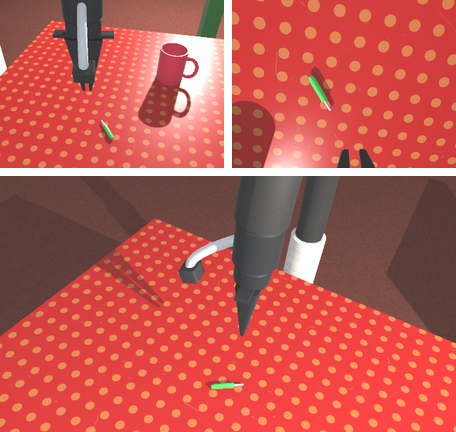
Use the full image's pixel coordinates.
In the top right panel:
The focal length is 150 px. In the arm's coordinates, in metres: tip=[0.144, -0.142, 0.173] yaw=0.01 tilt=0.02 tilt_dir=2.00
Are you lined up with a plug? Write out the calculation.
Plug: at (319, 91)
Going straight down, the gripper lands at: (348, 96)
Gap right in the image ≈ -0.042 m
Gap up in the image ≈ 0.012 m
Image right, in the arm's axes = (cos(yaw), sin(yaw)) = (cos(0.01), sin(0.01)) = (1.000, 0.010)
Image up, in the arm's axes = (-sin(yaw), cos(yaw)) = (-0.010, 1.000)
Move = gap right × image right + gap up × image up = -0.042 × (1.000, 0.010) + 0.012 × (-0.010, 1.000) = (-0.042, 0.012) m
New position = tip + move = (0.144, -0.142) + (-0.042, 0.012) = (0.102, -0.130) m
Distance to move = √((-0.042)² + 0.012²) = 0.044 m
Lined up (within 0.02 m)? 0.044 ≥ 0.02, so no
